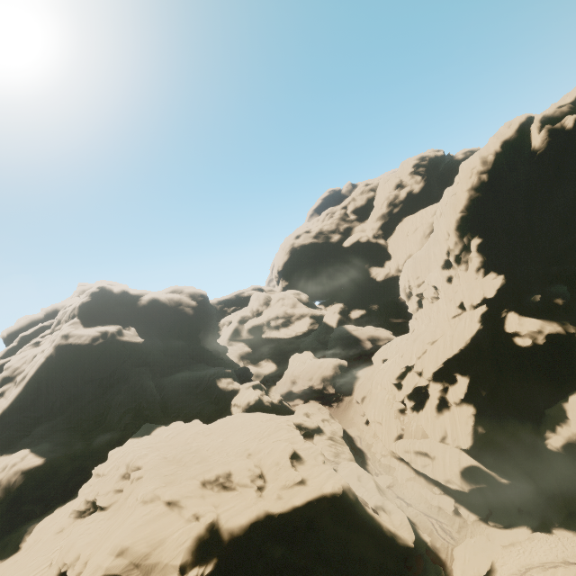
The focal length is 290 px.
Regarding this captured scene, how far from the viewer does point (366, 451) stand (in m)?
46.5

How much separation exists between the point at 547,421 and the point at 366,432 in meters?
26.6

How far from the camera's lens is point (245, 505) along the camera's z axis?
25.9 metres

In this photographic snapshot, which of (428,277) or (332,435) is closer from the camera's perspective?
(332,435)

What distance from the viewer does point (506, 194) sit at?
3738cm

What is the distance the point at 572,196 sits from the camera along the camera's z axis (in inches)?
1367

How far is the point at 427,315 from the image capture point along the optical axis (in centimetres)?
5544

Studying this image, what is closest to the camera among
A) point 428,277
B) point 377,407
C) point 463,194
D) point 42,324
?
point 463,194

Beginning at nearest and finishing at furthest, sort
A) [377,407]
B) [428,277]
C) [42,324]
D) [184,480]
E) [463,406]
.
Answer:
1. [184,480]
2. [463,406]
3. [377,407]
4. [428,277]
5. [42,324]

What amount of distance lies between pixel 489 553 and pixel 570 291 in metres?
30.4

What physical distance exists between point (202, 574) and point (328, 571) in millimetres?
11137

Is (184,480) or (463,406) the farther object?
(463,406)

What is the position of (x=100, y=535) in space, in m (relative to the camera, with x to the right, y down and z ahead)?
(-15.94, 20.99, 24.47)

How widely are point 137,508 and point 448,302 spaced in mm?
46311

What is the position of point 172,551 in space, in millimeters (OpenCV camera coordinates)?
(-8533, 19424, 21250)

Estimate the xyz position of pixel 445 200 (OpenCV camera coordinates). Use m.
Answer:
(34.00, -18.89, 62.00)

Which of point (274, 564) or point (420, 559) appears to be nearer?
point (274, 564)

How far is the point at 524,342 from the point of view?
33312 mm

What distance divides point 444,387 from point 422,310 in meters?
27.6

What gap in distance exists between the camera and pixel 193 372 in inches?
2388

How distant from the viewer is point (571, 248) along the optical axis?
123 ft

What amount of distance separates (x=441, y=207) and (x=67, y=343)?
3098 inches

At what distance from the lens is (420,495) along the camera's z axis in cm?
3641
